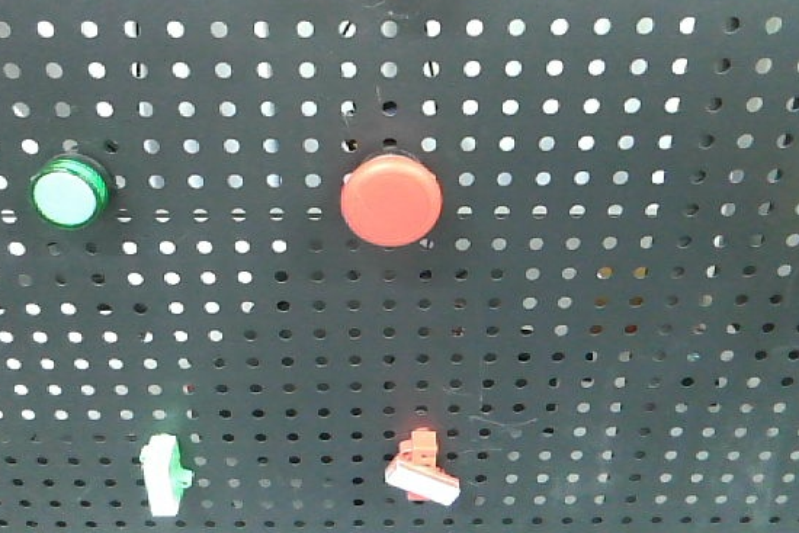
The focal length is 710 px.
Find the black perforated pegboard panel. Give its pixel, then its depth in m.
(238, 215), 0.299 m
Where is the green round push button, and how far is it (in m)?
(67, 192), 0.281 m
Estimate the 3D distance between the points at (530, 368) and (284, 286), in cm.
12.4
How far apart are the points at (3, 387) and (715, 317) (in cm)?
33.7
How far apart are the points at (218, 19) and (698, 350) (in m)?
0.261
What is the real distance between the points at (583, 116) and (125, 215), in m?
0.192
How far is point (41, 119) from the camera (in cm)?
28.2
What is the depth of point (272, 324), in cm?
32.5
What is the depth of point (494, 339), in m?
0.331
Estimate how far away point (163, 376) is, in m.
0.339
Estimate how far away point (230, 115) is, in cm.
28.0
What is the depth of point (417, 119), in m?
0.282
